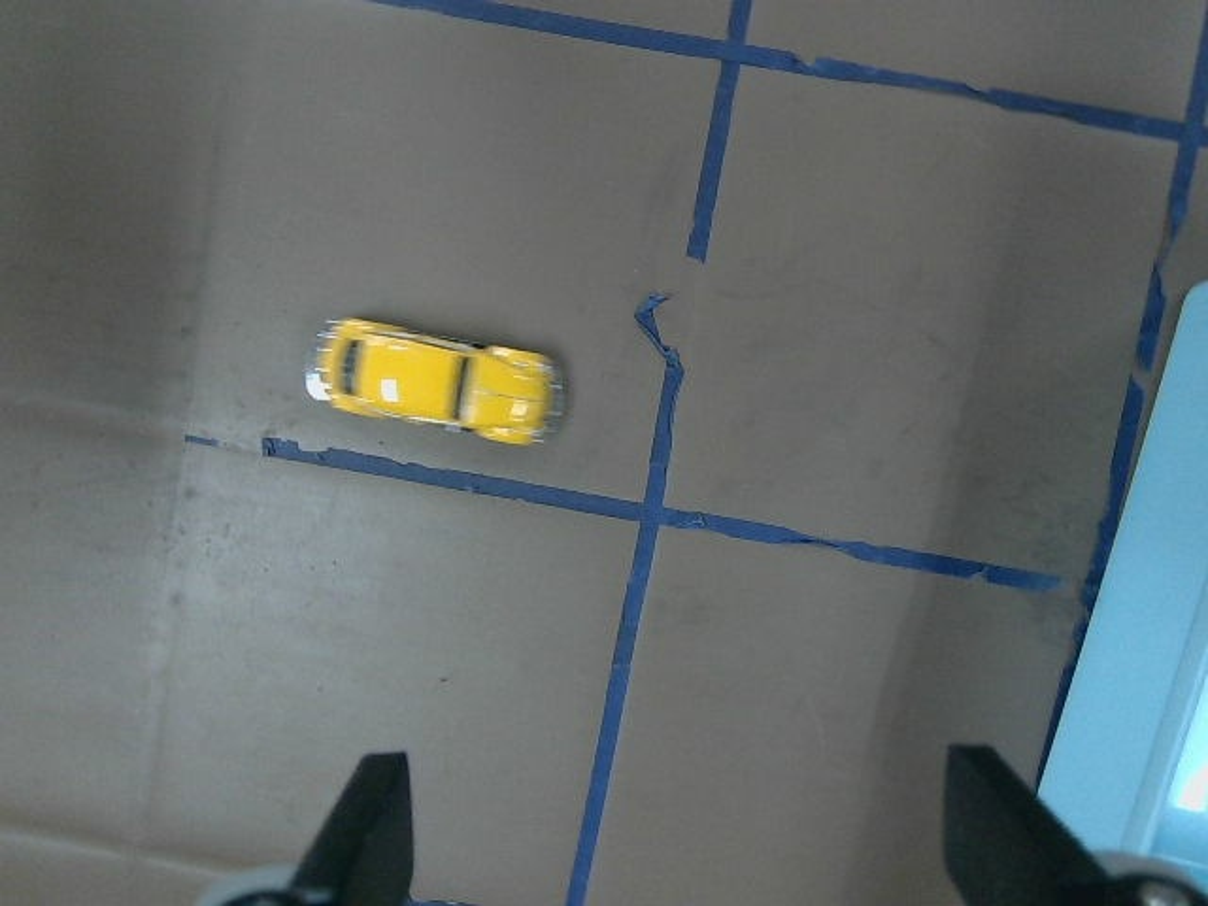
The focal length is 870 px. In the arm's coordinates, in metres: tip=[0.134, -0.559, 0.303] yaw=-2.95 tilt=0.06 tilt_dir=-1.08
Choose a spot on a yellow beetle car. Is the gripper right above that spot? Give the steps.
Yellow beetle car: at (374, 369)
Where the gripper would land: (644, 543)
Error right in the image ~ -0.135 m
Error up in the image ~ 0.095 m
Image right, in the arm's axes = (cos(yaw), sin(yaw)) = (cos(-2.95), sin(-2.95)) = (-0.982, -0.190)
Image up, in the arm's axes = (-sin(yaw), cos(yaw)) = (0.190, -0.982)
Move = error right * image right + error up * image up = -0.135 * (-0.982, -0.190) + 0.095 * (0.190, -0.982) = (0.151, -0.068) m
Goal = tip + move = (0.134, -0.559) + (0.151, -0.068) = (0.285, -0.627) m
Length of the move = sqrt(0.151**2 + (-0.068)**2) = 0.166 m
Lined up (within 0.02 m)? 0.166 >= 0.02, so no
